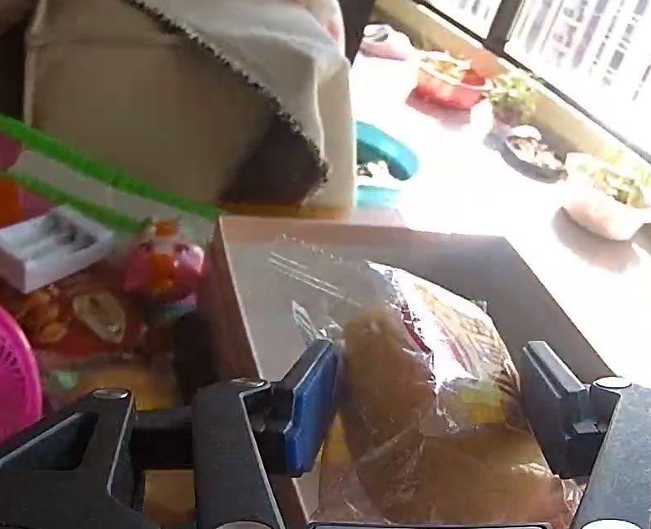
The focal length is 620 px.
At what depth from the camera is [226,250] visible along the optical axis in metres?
0.313

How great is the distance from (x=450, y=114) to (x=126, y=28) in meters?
2.107

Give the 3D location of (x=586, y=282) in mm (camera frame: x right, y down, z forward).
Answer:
(716, 57, 1625)

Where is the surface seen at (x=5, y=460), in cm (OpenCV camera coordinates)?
(-4.6, 2.8, 7.7)

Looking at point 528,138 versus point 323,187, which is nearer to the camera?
point 323,187

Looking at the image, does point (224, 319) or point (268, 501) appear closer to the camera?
point (268, 501)

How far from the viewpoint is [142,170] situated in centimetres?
44.8

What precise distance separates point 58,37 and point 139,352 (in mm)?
212

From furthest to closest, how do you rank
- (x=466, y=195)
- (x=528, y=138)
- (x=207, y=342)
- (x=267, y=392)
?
1. (x=528, y=138)
2. (x=466, y=195)
3. (x=207, y=342)
4. (x=267, y=392)

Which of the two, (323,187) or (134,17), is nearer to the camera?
(134,17)

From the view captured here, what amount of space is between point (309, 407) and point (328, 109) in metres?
0.378

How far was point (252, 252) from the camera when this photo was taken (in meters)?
0.349

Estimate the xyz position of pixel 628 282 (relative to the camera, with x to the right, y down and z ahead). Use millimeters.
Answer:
(875, 64, 1673)

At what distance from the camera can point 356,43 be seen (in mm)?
1118

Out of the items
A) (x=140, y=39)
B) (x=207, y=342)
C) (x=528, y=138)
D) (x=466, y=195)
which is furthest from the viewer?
(x=528, y=138)

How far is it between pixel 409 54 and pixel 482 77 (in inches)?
13.80

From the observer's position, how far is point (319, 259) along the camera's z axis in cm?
36.8

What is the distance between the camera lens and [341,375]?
0.132 m

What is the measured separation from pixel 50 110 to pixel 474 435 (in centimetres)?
37.9

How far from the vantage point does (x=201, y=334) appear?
0.340 m

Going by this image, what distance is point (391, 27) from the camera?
122.32 inches

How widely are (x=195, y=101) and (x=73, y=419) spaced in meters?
0.374

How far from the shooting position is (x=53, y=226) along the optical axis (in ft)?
1.203
